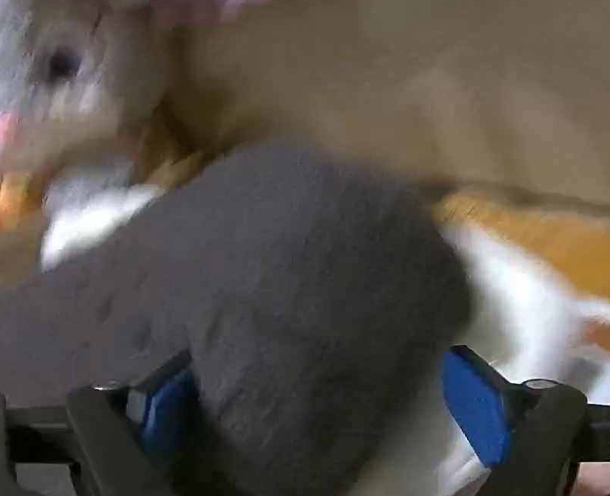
Find out if the surface at (60, 216) is farther than 100cm from the camera
(yes/no)

No.

The surface at (586, 253) and the surface at (425, 480): which one is nearer to the camera?

The surface at (425, 480).

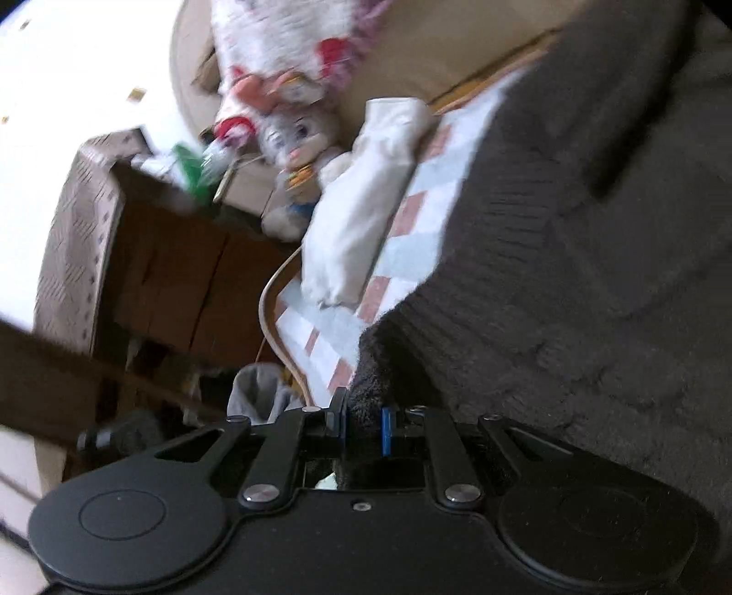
Find out if the surface at (180, 455) is farther than 10cm from the camera
(yes/no)

No.

The surface at (119, 289) and the surface at (196, 139): which one is nearer to the camera?

The surface at (119, 289).

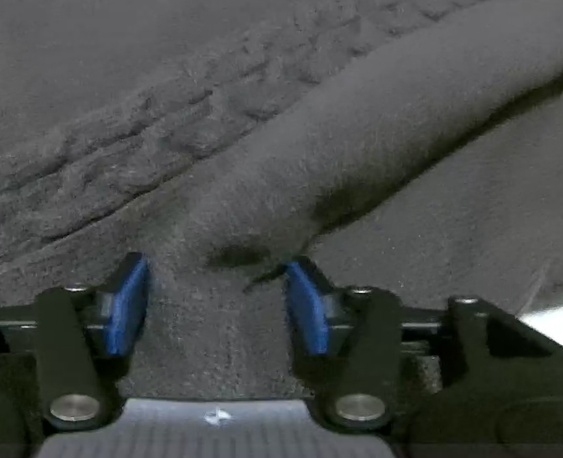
Find out if the surface at (12, 56) is farther than 10cm from the camera
(yes/no)

Yes.

The surface at (475, 385) and the surface at (19, 123): which one is nearer to the camera?

The surface at (475, 385).

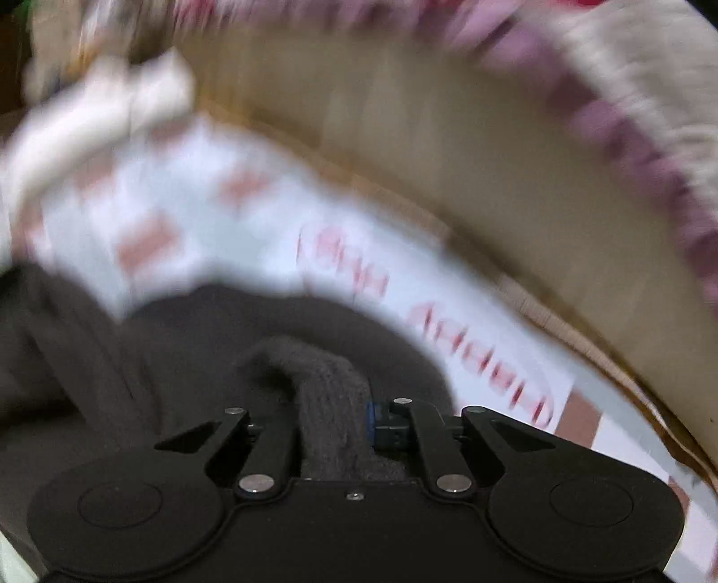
Find out if the surface at (205, 267) is farther than 50cm from the camera
(yes/no)

No.

The surface at (473, 284) and the surface at (216, 193): which one is nearer to the camera?

The surface at (473, 284).

